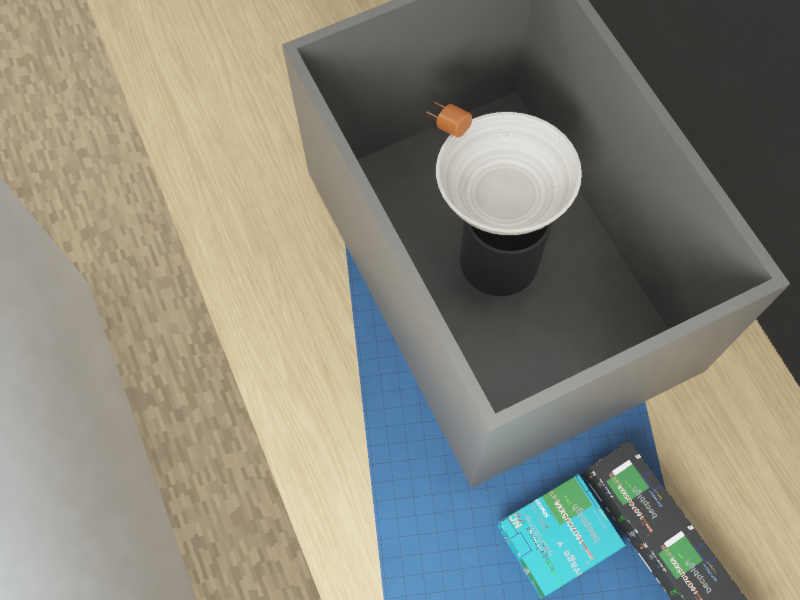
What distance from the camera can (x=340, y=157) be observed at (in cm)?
75.6

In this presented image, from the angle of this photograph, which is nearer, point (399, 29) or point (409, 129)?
point (399, 29)

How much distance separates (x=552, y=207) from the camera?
0.833 m

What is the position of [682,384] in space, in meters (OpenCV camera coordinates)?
(0.278, 0.083, 0.898)

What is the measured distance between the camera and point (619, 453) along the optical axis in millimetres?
834

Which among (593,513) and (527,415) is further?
(593,513)

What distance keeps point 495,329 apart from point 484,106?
0.265 meters

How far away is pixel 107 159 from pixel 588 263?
1.400 metres

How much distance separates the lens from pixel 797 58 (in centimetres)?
110.7

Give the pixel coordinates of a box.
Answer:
(560, 535)

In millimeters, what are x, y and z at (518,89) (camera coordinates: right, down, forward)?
(132, -234, 1015)

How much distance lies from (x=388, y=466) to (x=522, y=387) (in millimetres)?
152

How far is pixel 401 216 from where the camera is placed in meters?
0.968

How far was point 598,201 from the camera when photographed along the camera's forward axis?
0.942m

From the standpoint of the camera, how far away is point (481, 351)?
910 mm

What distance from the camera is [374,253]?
805 millimetres

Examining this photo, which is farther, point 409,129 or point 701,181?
point 409,129

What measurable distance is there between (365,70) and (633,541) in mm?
501
